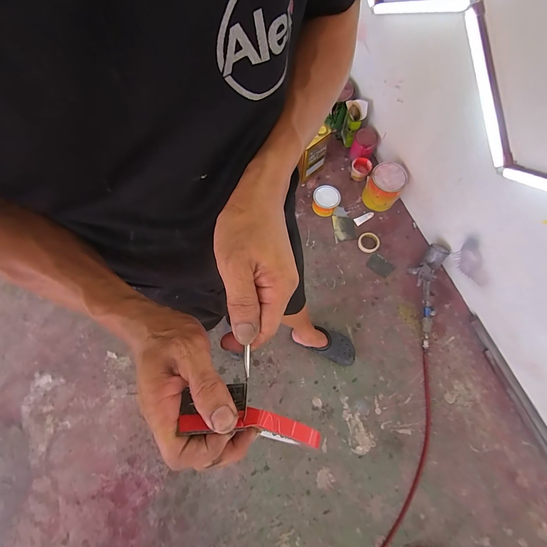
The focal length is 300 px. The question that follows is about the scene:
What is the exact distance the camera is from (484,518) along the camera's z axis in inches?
44.22

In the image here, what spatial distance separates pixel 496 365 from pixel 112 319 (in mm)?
1473

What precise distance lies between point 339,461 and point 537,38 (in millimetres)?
1481

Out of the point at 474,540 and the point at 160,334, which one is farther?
the point at 474,540

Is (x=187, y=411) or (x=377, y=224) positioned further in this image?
(x=377, y=224)

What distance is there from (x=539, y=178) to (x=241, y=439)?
103.1cm

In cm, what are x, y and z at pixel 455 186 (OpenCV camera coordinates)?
(70.5, -33.9, 117.7)

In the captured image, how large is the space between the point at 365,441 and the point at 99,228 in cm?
123.1

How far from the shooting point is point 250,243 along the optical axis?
23.0 cm

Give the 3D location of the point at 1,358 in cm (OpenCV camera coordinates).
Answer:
(-116.0, 36.0, 128.5)

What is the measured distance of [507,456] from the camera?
1178 millimetres

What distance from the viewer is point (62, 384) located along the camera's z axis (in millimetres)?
1241

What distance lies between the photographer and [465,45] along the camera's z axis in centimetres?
92.0

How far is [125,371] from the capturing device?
1250mm

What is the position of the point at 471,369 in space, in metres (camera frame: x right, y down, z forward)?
(0.815, 0.395, 1.276)

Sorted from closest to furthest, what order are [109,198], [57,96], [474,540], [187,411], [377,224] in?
[57,96] < [187,411] < [109,198] < [474,540] < [377,224]

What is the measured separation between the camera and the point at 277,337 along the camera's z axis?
131.1cm

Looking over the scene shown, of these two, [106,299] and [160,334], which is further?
[106,299]

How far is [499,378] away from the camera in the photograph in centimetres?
125.3

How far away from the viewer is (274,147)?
0.844 feet

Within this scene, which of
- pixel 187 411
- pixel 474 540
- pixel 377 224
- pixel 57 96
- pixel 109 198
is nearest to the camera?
pixel 57 96

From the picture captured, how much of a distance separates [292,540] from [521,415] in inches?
38.68

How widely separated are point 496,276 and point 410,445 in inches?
27.75
